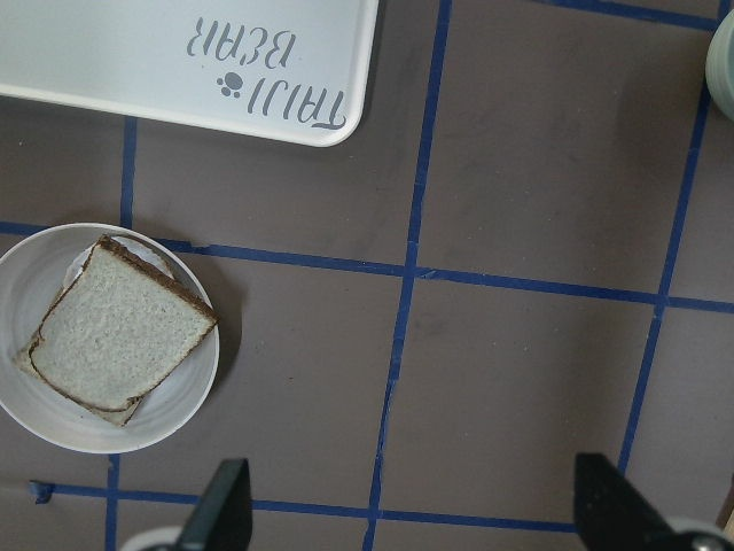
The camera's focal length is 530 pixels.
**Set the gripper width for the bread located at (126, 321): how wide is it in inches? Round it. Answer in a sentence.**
Edge to edge, the bread located at (126, 321) spans 4 inches.

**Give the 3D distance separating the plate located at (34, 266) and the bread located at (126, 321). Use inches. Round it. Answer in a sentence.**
The distance of the plate located at (34, 266) from the bread located at (126, 321) is about 4 inches.

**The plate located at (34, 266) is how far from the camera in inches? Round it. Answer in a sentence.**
The distance from the camera to the plate located at (34, 266) comes out to 17 inches.

